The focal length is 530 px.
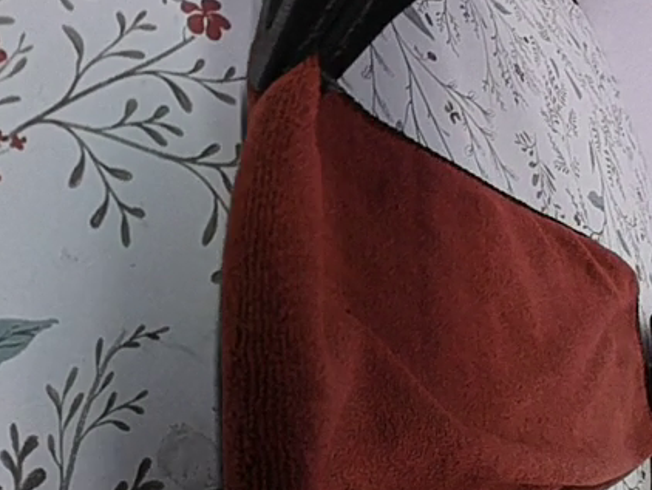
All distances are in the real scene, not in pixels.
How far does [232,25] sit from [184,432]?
130 mm

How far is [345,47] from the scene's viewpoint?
11.1cm

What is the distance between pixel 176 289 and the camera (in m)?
0.13

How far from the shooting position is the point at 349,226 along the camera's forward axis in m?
0.16

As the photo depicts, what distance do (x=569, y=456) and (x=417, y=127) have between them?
0.519ft

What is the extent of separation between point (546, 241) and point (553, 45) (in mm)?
272

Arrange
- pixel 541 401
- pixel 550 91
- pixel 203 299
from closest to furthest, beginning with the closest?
pixel 203 299 → pixel 541 401 → pixel 550 91

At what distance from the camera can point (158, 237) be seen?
12.7cm

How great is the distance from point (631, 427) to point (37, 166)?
31.9cm

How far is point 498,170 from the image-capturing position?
0.856ft

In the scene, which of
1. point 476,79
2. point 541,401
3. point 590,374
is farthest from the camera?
point 476,79

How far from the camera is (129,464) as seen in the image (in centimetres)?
10.4

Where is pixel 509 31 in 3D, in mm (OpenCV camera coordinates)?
(138, -157, 355)

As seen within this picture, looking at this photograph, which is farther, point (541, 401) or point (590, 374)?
point (590, 374)

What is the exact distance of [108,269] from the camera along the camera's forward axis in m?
0.12

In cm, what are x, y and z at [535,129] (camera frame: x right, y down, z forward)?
(13.6, -7.5, 31.8)

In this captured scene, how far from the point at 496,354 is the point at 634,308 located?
0.19 m

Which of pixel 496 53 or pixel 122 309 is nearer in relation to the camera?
pixel 122 309

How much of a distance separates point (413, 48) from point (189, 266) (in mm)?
172

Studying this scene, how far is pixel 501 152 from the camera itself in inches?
10.65

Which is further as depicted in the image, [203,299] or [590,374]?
[590,374]

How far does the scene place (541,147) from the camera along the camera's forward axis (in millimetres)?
315

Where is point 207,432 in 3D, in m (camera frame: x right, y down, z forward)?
(-0.028, 0.045, 0.119)
